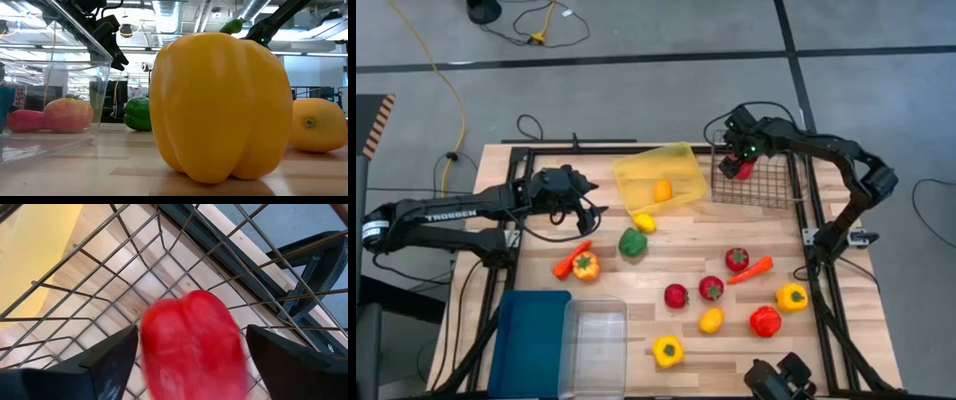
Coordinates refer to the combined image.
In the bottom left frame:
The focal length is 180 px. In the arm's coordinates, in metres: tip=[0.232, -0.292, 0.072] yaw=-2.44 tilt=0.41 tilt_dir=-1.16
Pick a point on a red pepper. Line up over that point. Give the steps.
Red pepper: pixel (190, 339)
Spot straight below the gripper: (193, 333)
Offset right in the picture ≈ -0.006 m
Offset up in the picture ≈ -0.001 m
Picture right, in the arm's axes = (cos(yaw), sin(yaw)) = (cos(-2.44), sin(-2.44)) = (-0.764, -0.645)
Picture up, in the arm's axes = (-sin(yaw), cos(yaw)) = (0.645, -0.764)
Move = offset right × picture right + offset up × picture up = -0.006 × (-0.764, -0.645) + (-0.001) × (0.645, -0.764) = (0.004, 0.005) m
Target = tip + move = (0.232, -0.292) + (0.004, 0.005) = (0.236, -0.287) m
Distance to move = √(0.004² + 0.005²) = 0.006 m
Lined up before moving (within 0.02 m)? 0.006 < 0.02, so yes
